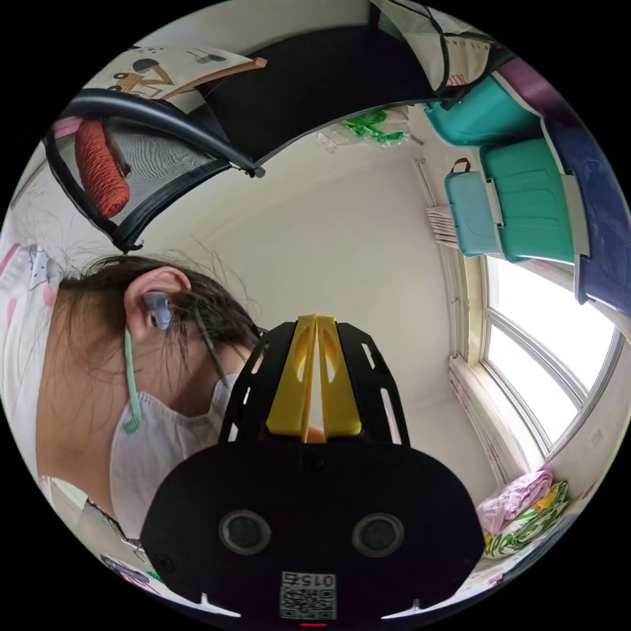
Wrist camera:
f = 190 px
Checking: how far is the point at <298, 261> from my camera right now? Measure in metres.
3.22

Report the depth value at the point at <351, 303>. Measure in metres.
3.41

Which is closer: the point at <242, 228>, the point at <327, 185>?
point at <327, 185>

farther from camera: the point at <405, 219> or the point at <429, 414>?
point at <429, 414>

What distance is there between the point at <429, 414> and the point at <327, 185>? Measure in metres.
5.25

Using depth, how far is the point at <351, 303> from the point at <298, 261>? Measure in metres.
1.24

Estimate how far from the lens the point at <328, 267> is. Measure in metres.
3.20

what's the real distance the point at <328, 267> to the point at <405, 219>
Measure in metres.
1.58

